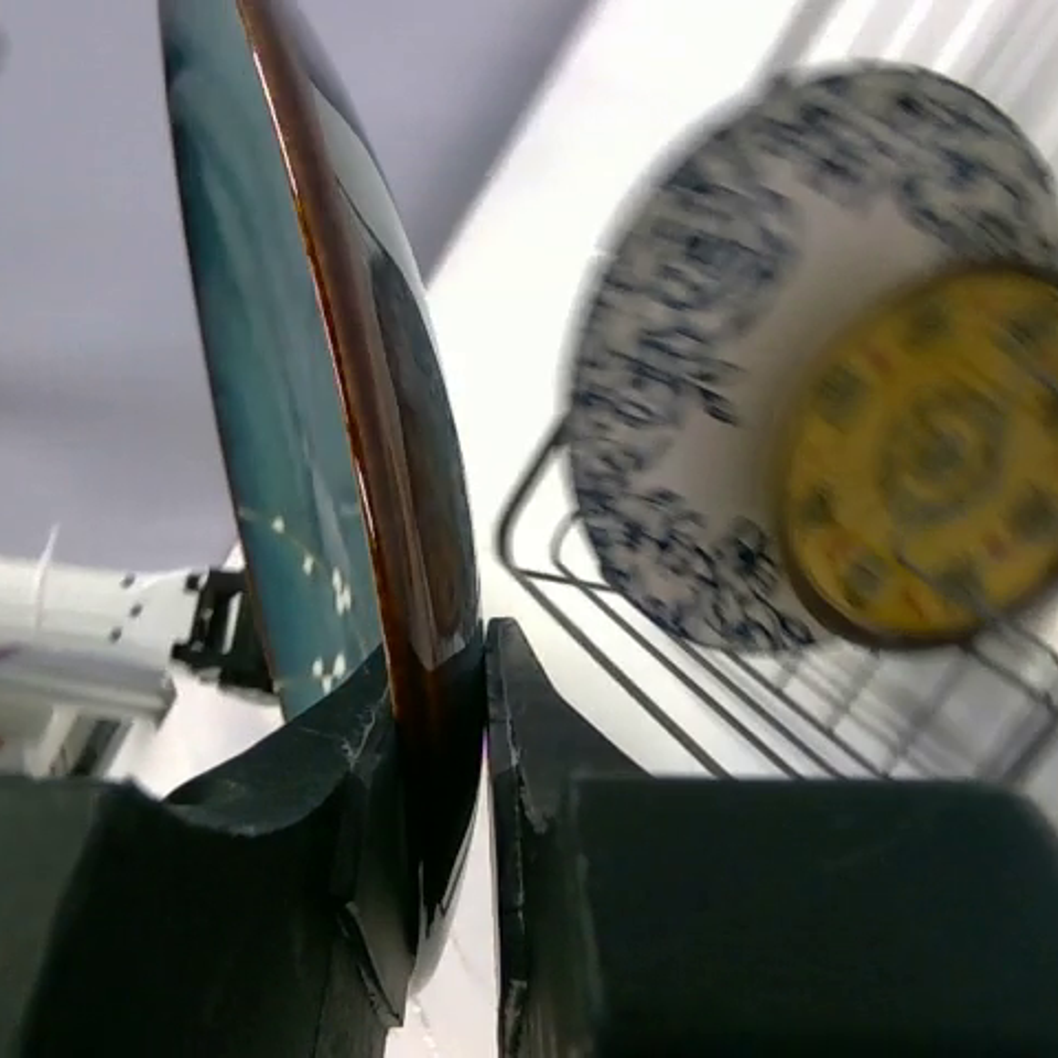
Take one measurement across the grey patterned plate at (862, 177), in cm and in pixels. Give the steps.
Actual span ≈ 20.5 cm
Edge pixels: (620, 588), (953, 82)
Apparent span = sqrt((953 - 620)^2 + (588 - 82)^2) = 606 px
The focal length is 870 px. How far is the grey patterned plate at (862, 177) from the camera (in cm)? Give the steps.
Depth = focal length * actual span / apparent span = 870 * 20.5 / 606 = 29.4 cm
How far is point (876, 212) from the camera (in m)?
0.308
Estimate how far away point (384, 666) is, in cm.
11.3
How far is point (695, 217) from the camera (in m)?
0.287
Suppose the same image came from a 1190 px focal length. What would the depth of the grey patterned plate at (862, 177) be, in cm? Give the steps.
Depth = focal length * actual span / apparent span = 1190 * 20.5 / 606 = 40.3 cm
